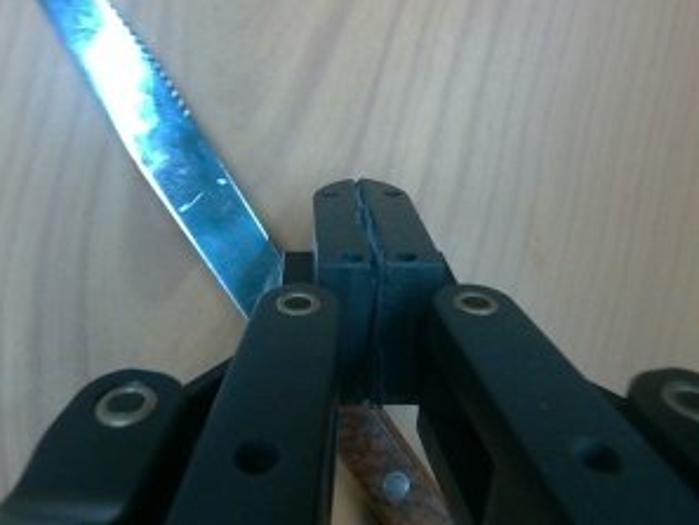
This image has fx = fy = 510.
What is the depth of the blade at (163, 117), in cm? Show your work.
True span ≈ 1.6 cm
Endpoints: (125, 142), (185, 104)
Span in pixels = sqrt((185 - 125)^2 + (142 - 104)^2) = 71 px
Distance = focal length * true span / span in pixels = 510 * 1.6 / 71 = 11.5 cm
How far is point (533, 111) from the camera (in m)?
0.122
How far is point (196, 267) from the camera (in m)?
0.114
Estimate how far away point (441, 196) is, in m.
0.119
